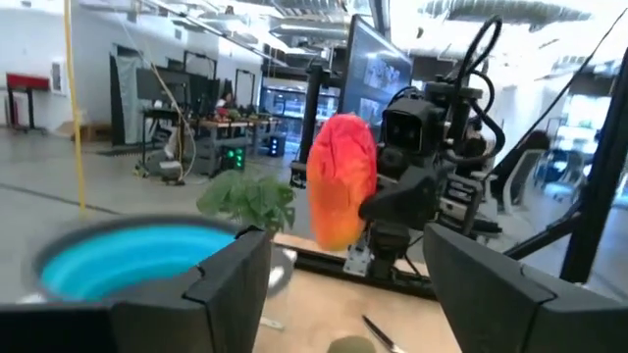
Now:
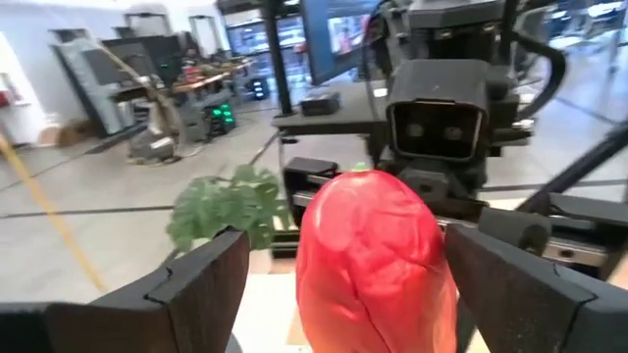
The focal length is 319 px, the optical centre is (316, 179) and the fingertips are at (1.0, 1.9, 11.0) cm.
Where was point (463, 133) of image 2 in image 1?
[415, 134]
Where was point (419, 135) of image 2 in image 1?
[397, 133]
